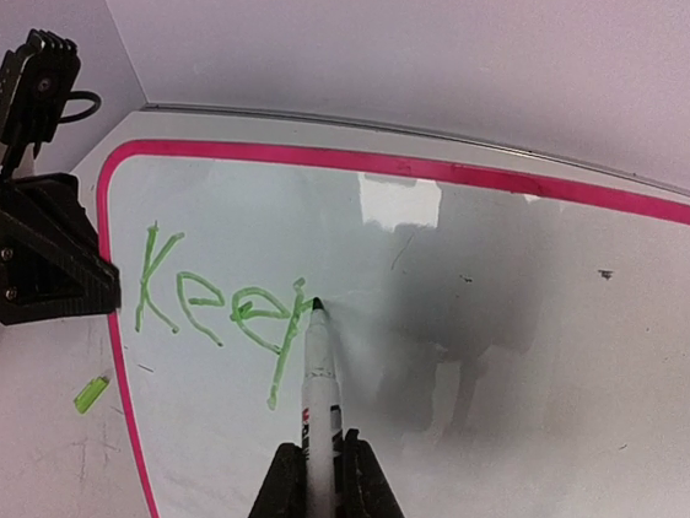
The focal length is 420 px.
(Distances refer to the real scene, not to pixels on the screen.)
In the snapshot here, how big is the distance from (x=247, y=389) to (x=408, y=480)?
3.01 inches

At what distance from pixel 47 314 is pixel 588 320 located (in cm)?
22.8

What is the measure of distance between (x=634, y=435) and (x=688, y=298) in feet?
0.20

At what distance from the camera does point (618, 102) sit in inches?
16.76

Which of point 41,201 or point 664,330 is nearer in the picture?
point 664,330

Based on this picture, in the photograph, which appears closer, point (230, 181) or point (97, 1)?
point (230, 181)

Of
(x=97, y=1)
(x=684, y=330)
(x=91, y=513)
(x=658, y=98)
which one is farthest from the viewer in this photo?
(x=97, y=1)

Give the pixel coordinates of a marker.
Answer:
(319, 394)

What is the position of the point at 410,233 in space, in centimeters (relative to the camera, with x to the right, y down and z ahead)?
(2.0, -0.8, 13.0)

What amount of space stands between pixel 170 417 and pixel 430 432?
114mm

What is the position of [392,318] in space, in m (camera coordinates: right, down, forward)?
(0.016, 0.020, 0.139)

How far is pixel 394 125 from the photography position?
60.1 cm

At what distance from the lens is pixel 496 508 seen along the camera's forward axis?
0.16 m

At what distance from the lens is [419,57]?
50.1 cm

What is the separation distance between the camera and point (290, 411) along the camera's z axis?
0.516ft

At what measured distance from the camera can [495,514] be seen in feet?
0.52

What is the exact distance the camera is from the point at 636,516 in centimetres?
15.0

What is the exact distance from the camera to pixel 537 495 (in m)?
0.15
